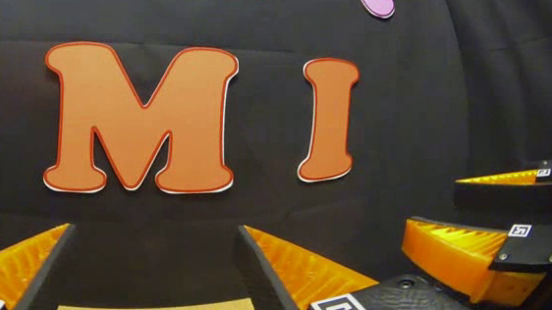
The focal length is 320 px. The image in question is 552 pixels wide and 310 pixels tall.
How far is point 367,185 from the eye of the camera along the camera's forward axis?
755 millimetres

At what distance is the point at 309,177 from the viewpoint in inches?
26.46

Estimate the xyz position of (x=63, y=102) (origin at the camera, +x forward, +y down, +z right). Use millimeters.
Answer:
(406, -86, -337)

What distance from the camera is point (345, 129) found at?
0.69m

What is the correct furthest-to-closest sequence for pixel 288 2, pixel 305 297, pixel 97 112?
pixel 288 2, pixel 97 112, pixel 305 297

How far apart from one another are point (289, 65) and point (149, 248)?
50.0cm

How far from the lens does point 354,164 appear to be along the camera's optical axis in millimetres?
723

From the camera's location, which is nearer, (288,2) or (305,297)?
(305,297)

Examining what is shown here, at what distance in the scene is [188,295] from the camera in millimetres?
617

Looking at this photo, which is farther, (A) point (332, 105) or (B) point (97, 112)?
(A) point (332, 105)

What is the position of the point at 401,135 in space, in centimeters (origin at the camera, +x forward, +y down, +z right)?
(77.2, -3.7, 33.3)

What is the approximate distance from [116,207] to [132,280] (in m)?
0.20

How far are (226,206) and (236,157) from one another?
0.11 m

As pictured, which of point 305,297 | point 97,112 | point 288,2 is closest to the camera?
point 305,297

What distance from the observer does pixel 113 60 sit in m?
0.43

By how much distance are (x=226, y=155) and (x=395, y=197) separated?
1.626 ft

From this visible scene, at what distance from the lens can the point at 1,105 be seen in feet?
1.19

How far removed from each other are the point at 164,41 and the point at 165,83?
0.09 meters

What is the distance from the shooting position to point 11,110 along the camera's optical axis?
0.37 meters

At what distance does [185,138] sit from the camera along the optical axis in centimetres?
51.9

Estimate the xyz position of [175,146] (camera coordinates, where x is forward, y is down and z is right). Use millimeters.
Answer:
(513, -14, -171)

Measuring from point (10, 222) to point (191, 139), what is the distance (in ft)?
1.29
